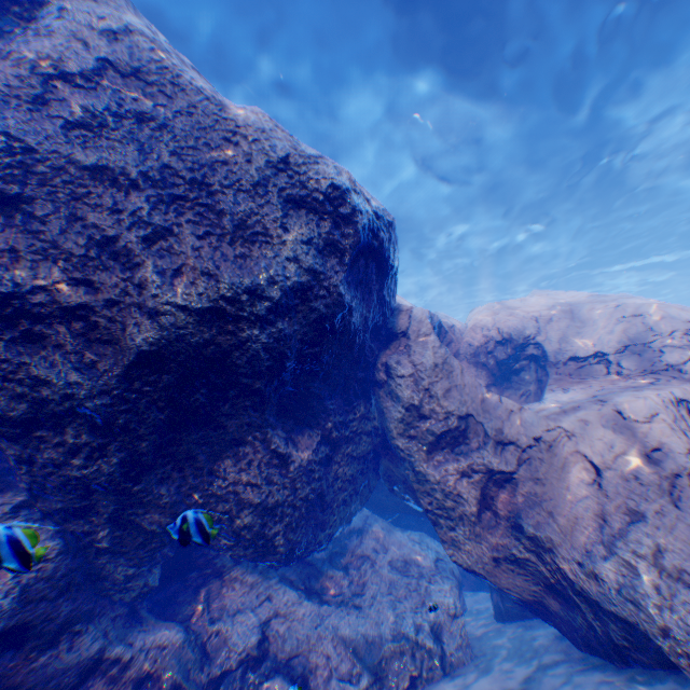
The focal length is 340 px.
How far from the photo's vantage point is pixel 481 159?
1214cm

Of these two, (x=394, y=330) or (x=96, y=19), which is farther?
(x=394, y=330)

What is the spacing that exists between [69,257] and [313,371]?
2765 mm

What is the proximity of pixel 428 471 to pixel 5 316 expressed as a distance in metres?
4.77

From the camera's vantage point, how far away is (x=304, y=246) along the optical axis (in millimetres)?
3785

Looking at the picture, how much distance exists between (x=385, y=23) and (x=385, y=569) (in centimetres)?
1142

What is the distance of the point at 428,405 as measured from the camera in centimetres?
496

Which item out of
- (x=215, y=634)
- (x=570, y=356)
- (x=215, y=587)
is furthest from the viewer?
(x=570, y=356)

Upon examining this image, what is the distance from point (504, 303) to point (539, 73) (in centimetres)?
657

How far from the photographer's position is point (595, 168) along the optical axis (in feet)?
41.7

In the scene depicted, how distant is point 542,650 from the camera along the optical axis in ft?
13.8

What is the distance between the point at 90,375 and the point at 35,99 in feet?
8.42

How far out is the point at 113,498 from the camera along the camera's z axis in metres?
3.43

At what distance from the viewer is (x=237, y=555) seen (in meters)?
4.30

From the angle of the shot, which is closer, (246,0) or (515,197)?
(246,0)

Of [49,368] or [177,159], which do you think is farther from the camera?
[177,159]

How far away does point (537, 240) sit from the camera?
1786 centimetres

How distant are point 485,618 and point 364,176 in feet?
43.2

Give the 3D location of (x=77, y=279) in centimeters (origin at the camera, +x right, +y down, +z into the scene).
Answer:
(-235, -57, 302)

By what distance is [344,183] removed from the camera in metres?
3.97

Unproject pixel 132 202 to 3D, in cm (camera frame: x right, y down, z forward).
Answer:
(-200, -134, 323)

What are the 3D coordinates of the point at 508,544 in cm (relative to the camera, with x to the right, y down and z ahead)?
(201, 246, 425)

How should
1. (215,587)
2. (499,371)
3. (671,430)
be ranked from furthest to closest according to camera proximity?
(499,371)
(215,587)
(671,430)
